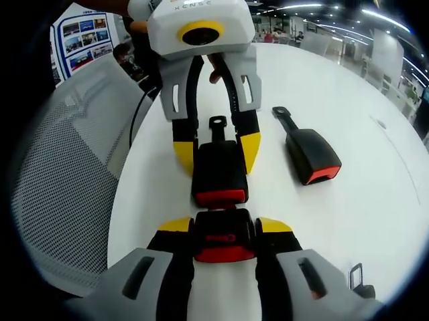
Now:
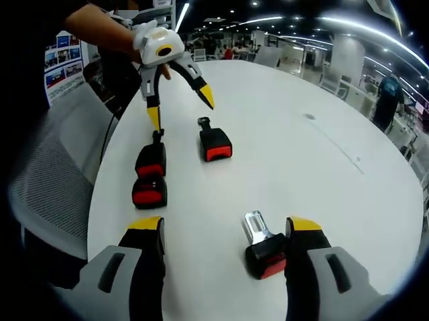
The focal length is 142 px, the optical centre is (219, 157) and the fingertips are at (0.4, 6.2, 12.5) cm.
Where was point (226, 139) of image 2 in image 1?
[335, 155]
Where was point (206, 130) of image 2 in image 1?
[294, 130]
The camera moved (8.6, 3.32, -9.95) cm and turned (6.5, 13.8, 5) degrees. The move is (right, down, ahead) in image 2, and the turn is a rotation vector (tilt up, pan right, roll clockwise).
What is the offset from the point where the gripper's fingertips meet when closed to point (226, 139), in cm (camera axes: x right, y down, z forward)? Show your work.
In image 1: (335, 155)
Lens distortion: too large to triangulate
Depth ~ 24.9 cm
Right of the camera ~ 1.4 cm
Down from the camera ~ -3.2 cm
Offset = (right, down, depth) - fingertips = (1.4, -3.2, 24.9) - (0.4, 6.2, 12.5) = (1.0, -9.4, 12.4) cm
If I closed now, would that point be between the fingertips? no
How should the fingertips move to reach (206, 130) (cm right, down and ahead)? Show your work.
In image 1: (294, 130)
Lens distortion: too large to triangulate
Depth ~ 27.3 cm
Right of the camera = (x - centre x) * depth / focal length = (206 - 219) * 27.3 / 142 = -2.5 cm
Down from the camera = (y - centre y) * depth / focal length = (130 - 157) * 27.3 / 142 = -5.2 cm
Offset = (right, down, depth) - fingertips = (-2.5, -5.2, 27.3) - (0.4, 6.2, 12.5) = (-2.9, -11.4, 14.8) cm
If I closed now, would that point be between the fingertips? no
